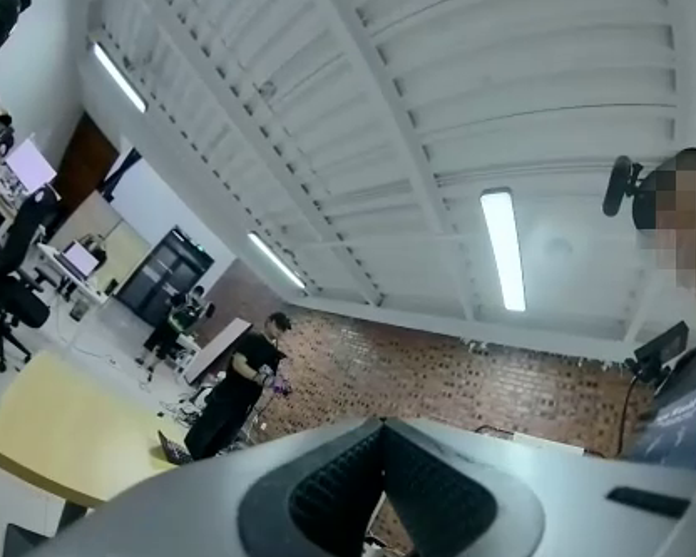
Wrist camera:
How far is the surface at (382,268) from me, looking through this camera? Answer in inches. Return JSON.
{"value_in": 129.2}
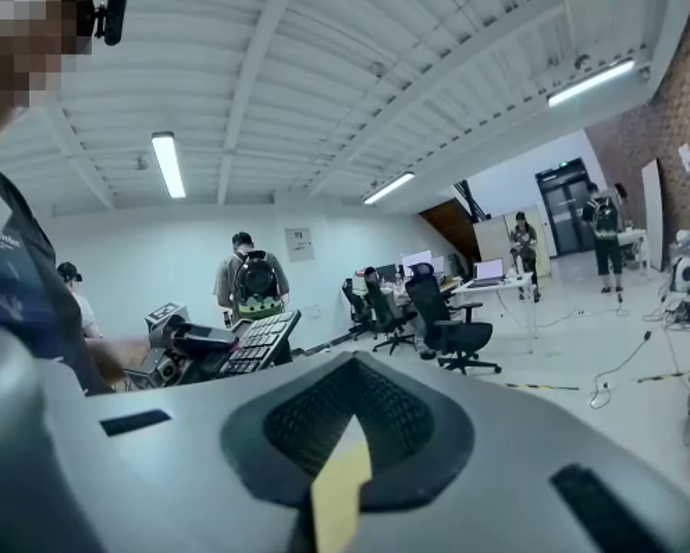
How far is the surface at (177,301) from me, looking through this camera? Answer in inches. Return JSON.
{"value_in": 104.2}
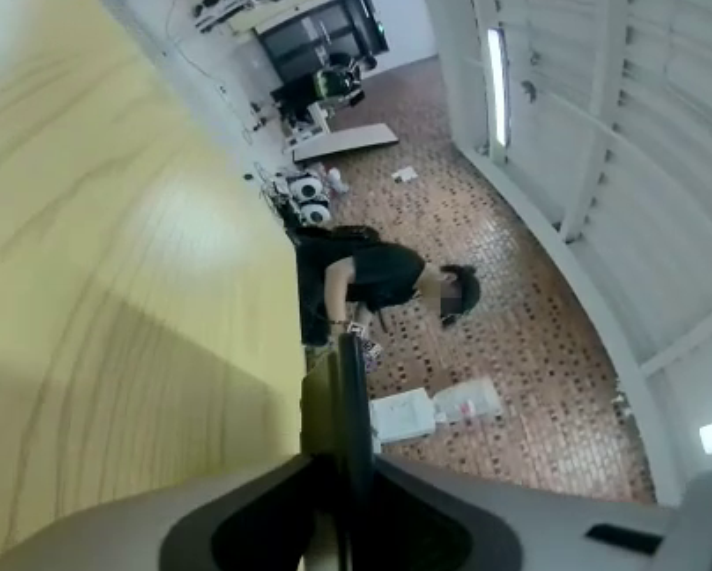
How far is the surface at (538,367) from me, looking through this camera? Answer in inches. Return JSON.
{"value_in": 76.5}
